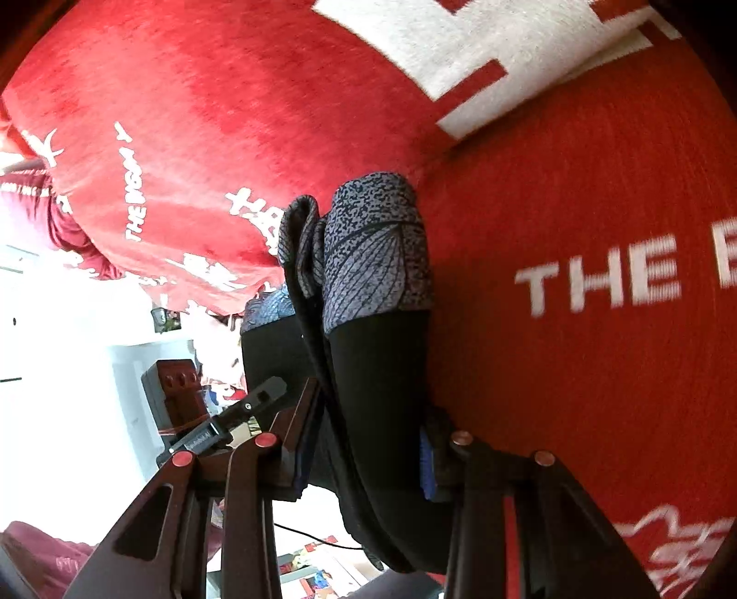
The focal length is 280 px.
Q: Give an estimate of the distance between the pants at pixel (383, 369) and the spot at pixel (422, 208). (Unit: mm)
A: ~167 millimetres
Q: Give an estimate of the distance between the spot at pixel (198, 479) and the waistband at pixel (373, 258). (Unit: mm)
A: ~87 millimetres
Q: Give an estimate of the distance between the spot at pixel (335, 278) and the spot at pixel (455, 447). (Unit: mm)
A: ~66 millimetres
